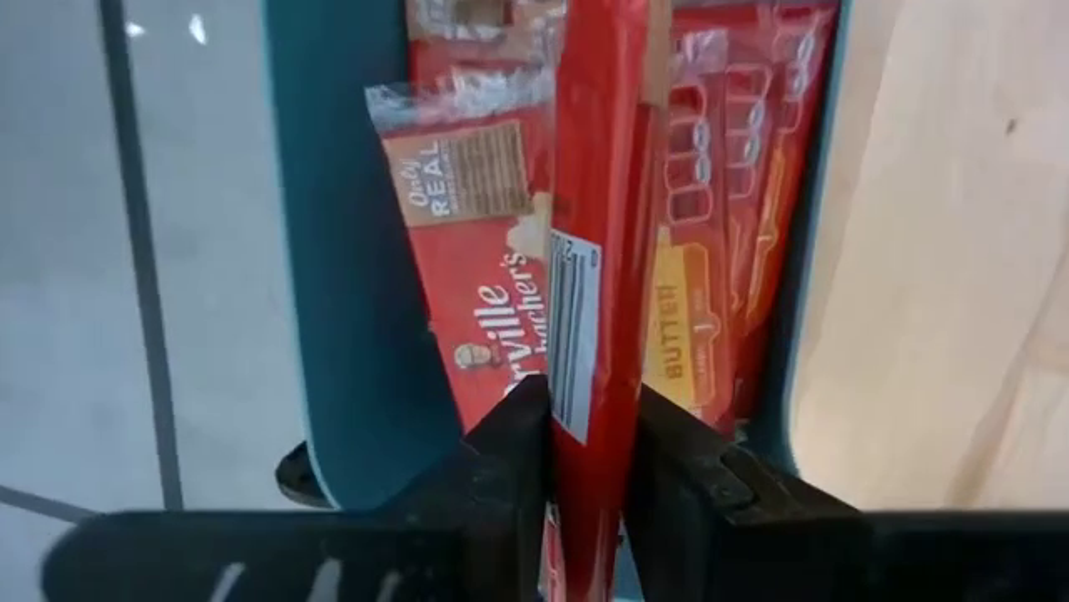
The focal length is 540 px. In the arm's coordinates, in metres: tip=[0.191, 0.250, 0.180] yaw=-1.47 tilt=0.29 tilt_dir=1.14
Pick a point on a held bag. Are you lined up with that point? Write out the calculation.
Held bag: pixel (603, 199)
Spot straight below the gripper: (588, 401)
Offset right in the picture ≈ 0.007 m
Offset up in the picture ≈ 0.040 m
Picture right, in the arm's axes = (cos(yaw), sin(yaw)) = (cos(-1.47), sin(-1.47)) = (0.101, -0.995)
Picture up, in the arm's axes = (-sin(yaw), cos(yaw)) = (0.995, 0.101)
Move = offset right · picture right + offset up · picture up = 0.007 · (0.101, -0.995) + 0.040 · (0.995, 0.101) = (0.041, -0.003) m
New position = tip + move = (0.191, 0.250) + (0.041, -0.003) = (0.232, 0.247) m
Length of the move = √(0.041² + (-0.003)²) = 0.041 m
Lined up (within 0.02 m)? 0.041 ≥ 0.02, so no
